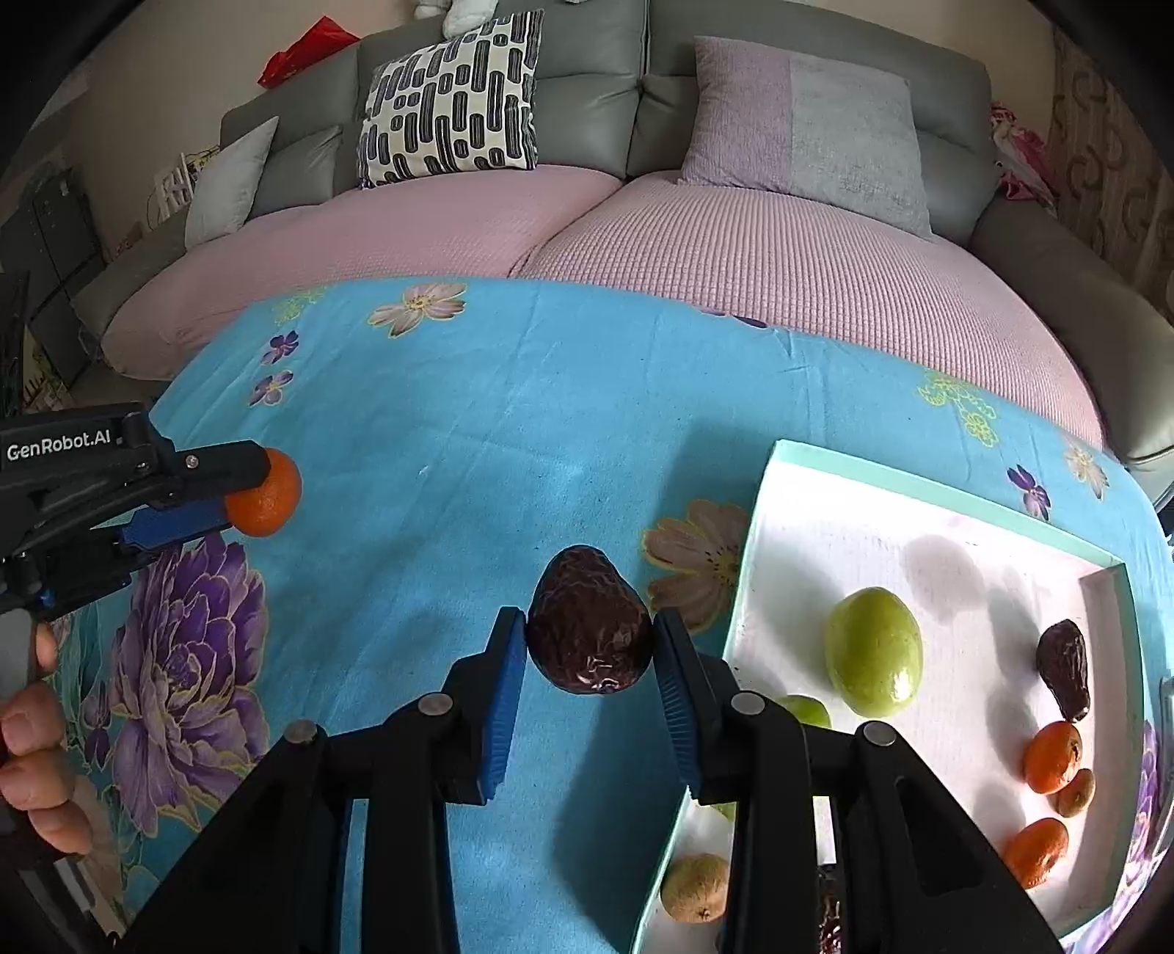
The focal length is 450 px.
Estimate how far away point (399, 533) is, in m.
0.208
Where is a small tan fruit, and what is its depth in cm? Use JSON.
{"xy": [695, 886], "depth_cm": 9.9}
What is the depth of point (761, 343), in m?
0.280
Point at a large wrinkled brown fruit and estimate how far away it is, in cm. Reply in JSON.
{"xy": [588, 627], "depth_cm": 11.2}
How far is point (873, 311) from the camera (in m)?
0.320
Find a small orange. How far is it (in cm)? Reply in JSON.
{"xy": [258, 511], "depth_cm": 14.4}
